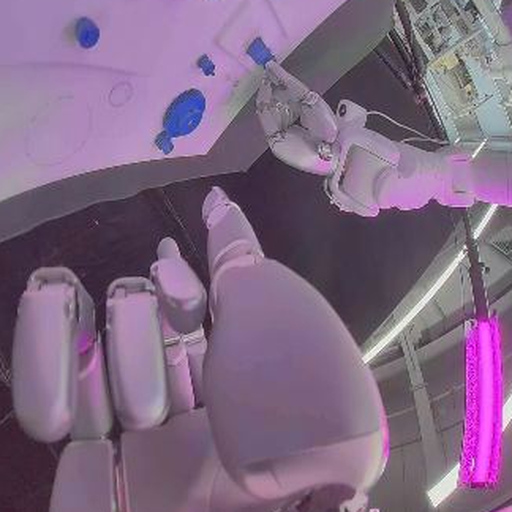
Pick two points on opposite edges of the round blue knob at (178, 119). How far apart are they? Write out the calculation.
Real span ≈ 6.4 cm
Endpoints: (164, 134), (203, 95)
Apparent span = sqrt((203 - 164)^2 + (134 - 95)^2) = 55 px
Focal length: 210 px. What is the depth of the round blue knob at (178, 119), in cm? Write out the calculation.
Distance from the camera = focal length * real span / apparent span = 210 * 6.4 / 55 = 24.4 cm
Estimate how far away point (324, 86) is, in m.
0.500
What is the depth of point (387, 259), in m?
0.860
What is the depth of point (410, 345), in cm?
196.2
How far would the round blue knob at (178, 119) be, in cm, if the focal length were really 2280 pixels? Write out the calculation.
Distance from the camera = focal length * real span / apparent span = 2280 * 6.4 / 55 = 265.3 cm
